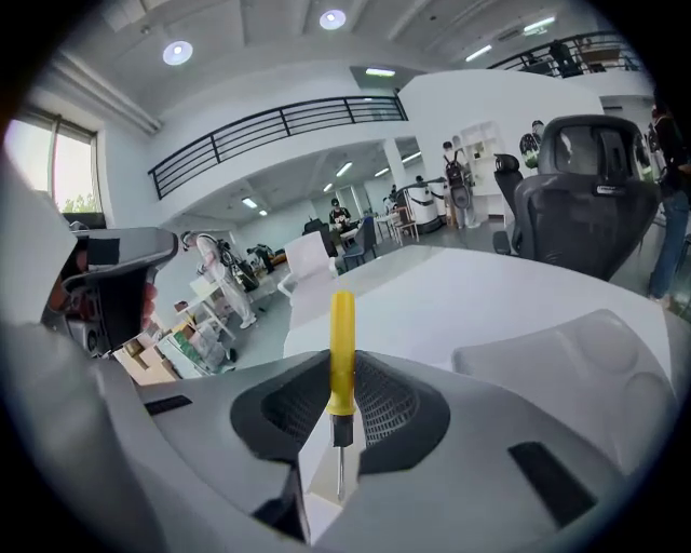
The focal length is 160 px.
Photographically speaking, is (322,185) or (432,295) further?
(322,185)

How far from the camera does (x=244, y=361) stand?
1.54 meters

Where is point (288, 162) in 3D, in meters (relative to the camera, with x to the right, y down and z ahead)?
(-1.168, -2.262, 2.858)

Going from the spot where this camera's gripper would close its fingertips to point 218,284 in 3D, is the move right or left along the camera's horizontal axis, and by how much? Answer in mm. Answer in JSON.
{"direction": "left", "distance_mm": 1889}

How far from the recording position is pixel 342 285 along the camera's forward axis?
0.65 meters

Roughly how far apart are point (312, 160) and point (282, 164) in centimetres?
118.3

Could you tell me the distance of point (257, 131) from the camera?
2.49 meters

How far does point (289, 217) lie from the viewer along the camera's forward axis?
5.38 metres

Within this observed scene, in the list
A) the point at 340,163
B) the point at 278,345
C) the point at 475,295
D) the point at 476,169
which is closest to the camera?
the point at 475,295

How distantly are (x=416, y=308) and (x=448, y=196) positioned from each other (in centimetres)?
365.7

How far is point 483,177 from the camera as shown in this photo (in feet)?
7.77

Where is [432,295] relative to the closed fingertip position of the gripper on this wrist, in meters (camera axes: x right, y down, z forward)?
(0.237, 0.005, 0.300)

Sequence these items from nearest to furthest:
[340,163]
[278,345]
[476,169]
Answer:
[278,345] < [476,169] < [340,163]

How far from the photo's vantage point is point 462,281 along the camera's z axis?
1.327 ft

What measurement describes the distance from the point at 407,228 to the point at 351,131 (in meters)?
2.51

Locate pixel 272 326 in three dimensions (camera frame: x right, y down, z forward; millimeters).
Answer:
(-992, 717, 2040)

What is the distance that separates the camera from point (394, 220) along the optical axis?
136.19 inches

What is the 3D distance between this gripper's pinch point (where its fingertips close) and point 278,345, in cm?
187.0

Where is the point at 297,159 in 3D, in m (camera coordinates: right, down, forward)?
(-0.997, -2.339, 2.878)

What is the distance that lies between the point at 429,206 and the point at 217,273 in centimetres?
390.7

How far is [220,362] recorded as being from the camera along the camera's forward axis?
1.57 meters

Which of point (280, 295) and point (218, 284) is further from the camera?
point (280, 295)

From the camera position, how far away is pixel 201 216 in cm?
386.6

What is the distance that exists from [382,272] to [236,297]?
2.36m

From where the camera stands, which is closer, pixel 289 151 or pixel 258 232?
pixel 289 151

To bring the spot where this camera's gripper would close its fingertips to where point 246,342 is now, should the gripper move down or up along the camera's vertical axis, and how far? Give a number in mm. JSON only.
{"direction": "down", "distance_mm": 853}

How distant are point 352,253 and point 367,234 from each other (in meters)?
0.34
